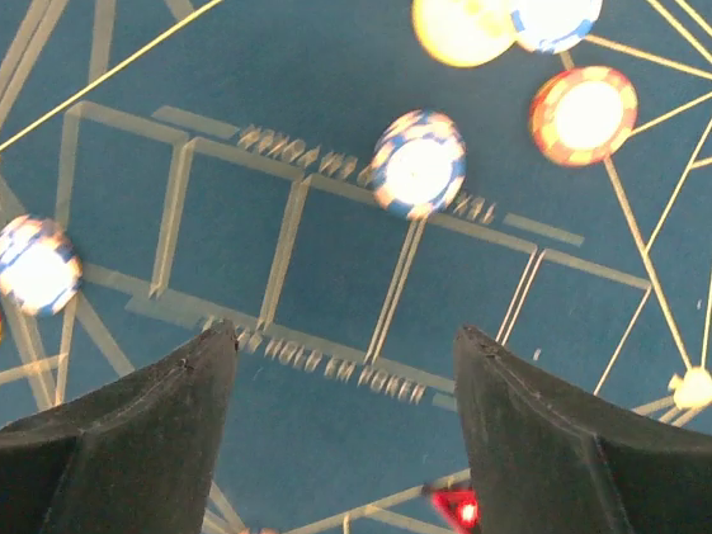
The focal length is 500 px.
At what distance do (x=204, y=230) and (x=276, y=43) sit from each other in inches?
3.98

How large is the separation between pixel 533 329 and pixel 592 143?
99 millimetres

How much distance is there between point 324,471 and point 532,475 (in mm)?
246

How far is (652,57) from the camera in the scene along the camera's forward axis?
8.74 inches

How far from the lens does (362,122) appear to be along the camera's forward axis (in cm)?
24.2

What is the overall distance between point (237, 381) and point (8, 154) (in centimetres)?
17.7

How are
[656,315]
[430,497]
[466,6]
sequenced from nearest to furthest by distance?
[466,6] → [656,315] → [430,497]

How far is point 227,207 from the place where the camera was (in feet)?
0.85

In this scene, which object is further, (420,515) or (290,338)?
(420,515)

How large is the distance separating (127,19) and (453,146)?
6.61 inches

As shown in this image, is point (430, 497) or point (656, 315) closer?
point (656, 315)

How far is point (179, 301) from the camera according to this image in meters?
0.28

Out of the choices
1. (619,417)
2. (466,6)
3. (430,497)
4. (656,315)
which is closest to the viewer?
(619,417)

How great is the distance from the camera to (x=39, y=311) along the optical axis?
275 mm

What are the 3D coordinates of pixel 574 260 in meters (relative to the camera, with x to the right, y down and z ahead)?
(0.110, -0.003, 0.253)

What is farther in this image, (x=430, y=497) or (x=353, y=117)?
(x=430, y=497)

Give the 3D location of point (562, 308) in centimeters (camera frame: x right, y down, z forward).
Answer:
(10.8, 2.2, 26.1)

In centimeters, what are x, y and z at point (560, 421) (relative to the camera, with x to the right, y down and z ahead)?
(3.2, 2.4, 7.7)

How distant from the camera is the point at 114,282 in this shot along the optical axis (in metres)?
0.28

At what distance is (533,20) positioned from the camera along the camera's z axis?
0.710 ft

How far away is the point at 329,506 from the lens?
12.40 inches

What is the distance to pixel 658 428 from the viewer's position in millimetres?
75

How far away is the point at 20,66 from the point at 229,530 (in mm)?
303
